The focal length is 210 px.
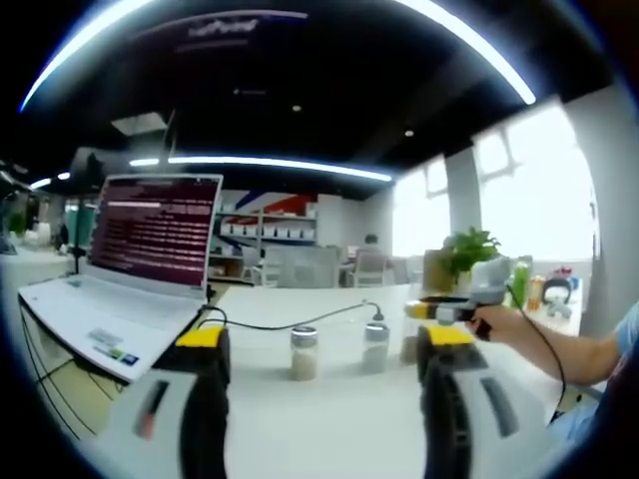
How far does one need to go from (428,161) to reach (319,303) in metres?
3.538

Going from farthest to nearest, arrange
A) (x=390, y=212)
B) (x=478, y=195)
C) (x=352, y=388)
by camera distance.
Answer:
(x=390, y=212), (x=478, y=195), (x=352, y=388)

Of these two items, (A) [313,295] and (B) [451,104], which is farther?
(B) [451,104]

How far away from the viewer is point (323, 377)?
1.007 ft

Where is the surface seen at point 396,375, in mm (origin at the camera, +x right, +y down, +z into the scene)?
(130, 251, 303)

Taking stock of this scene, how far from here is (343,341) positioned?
47.4cm

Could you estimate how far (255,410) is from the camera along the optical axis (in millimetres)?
198

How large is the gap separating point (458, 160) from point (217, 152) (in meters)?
4.145

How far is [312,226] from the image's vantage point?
5.202 meters

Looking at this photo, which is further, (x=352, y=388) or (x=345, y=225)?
(x=345, y=225)

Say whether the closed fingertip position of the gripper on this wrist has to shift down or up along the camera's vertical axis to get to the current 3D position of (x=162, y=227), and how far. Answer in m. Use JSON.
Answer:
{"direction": "up", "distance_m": 0.071}

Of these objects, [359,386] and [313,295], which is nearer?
[359,386]

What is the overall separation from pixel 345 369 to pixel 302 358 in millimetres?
99

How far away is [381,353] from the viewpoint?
329 millimetres

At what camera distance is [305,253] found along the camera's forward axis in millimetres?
1697

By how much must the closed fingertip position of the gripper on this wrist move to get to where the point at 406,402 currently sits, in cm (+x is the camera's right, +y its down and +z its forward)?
(12.3, 19.5, 9.6)

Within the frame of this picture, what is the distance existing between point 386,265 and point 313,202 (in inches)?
123.69

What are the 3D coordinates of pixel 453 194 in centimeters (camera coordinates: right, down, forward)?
(197.0, -66.4, 272.6)

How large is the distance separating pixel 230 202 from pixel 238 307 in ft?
15.619

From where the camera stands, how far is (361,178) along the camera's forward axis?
484.9cm

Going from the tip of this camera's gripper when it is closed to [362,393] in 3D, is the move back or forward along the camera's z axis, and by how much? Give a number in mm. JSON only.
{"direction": "forward", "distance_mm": 134}

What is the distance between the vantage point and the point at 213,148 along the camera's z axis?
3140 millimetres

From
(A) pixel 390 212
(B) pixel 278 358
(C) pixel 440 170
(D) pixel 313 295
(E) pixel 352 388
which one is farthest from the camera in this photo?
(A) pixel 390 212

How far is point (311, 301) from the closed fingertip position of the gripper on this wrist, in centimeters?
81.0

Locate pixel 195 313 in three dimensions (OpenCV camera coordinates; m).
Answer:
(-0.198, 0.116, 0.258)

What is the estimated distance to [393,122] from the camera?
8.157 ft

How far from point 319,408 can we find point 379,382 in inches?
4.77
